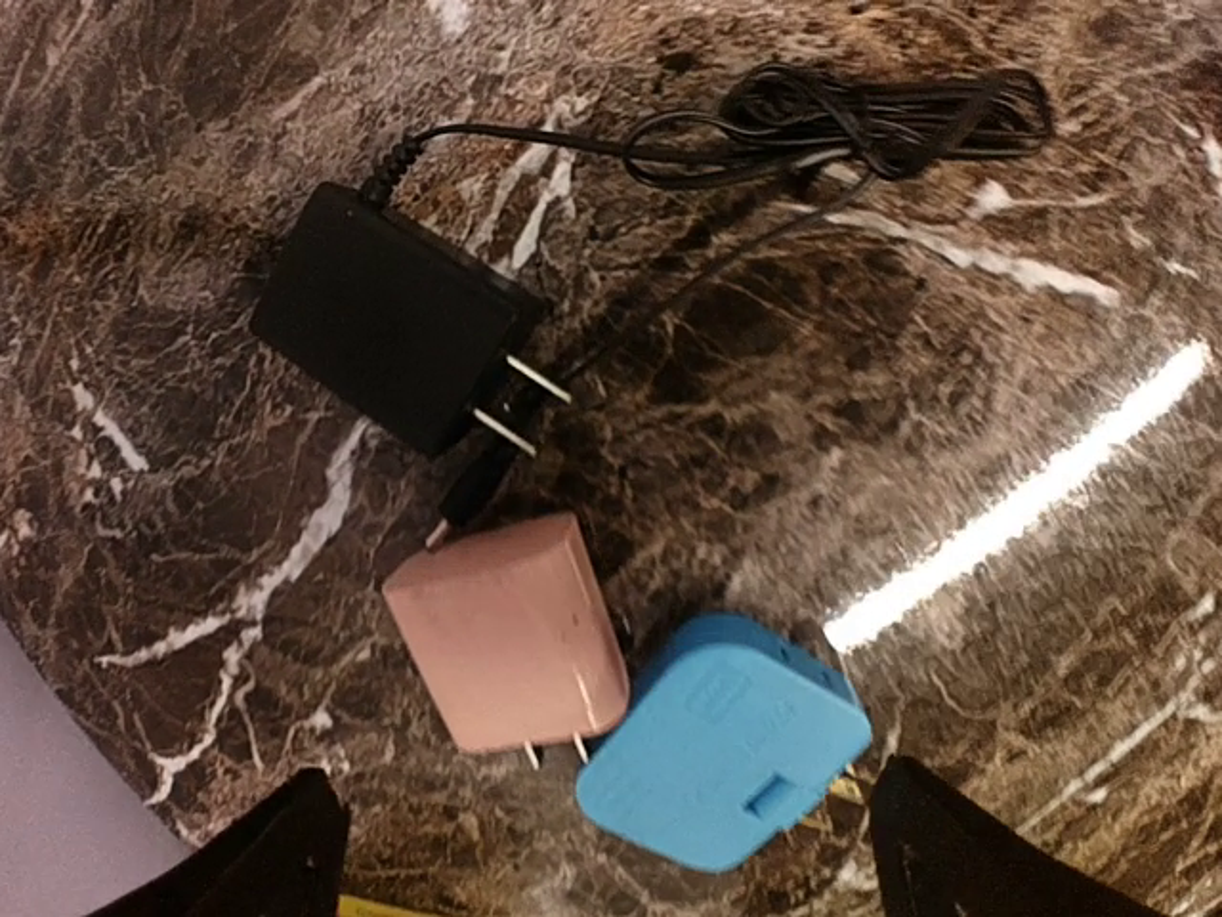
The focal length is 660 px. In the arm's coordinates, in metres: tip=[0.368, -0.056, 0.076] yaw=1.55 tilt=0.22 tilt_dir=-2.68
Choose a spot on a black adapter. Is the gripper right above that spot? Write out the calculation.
Black adapter: at (379, 306)
Going straight down, the gripper lands at: (630, 668)
Error right in the picture ≈ -0.045 m
Error up in the picture ≈ 0.077 m
Picture right, in the arm's axes = (cos(yaw), sin(yaw)) = (cos(1.55), sin(1.55)) = (0.021, 1.000)
Picture up, in the arm's axes = (-sin(yaw), cos(yaw)) = (-1.000, 0.021)
Move = error right × picture right + error up × picture up = -0.045 × (0.021, 1.000) + 0.077 × (-1.000, 0.021) = (-0.078, -0.043) m
Target = tip + move = (0.368, -0.056) + (-0.078, -0.043) = (0.290, -0.099) m
Length of the move = √((-0.078)² + (-0.043)²) = 0.089 m
Lined up (within 0.02 m)? 0.089 ≥ 0.02, so no
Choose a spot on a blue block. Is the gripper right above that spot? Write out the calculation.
Blue block: at (736, 736)
Going straight down, the gripper lands at: (630, 668)
Error right in the picture ≈ 0.023 m
Error up in the picture ≈ -0.019 m
Picture right, in the arm's axes = (cos(yaw), sin(yaw)) = (cos(1.55), sin(1.55)) = (0.021, 1.000)
Picture up, in the arm's axes = (-sin(yaw), cos(yaw)) = (-1.000, 0.021)
Move = error right × picture right + error up × picture up = 0.023 × (0.021, 1.000) + (-0.019) × (-1.000, 0.021) = (0.019, 0.023) m
Target = tip + move = (0.368, -0.056) + (0.019, 0.023) = (0.387, -0.033) m
Length of the move = √(0.019² + 0.023²) = 0.030 m
Lined up (within 0.02 m)? 0.030 ≥ 0.02, so no
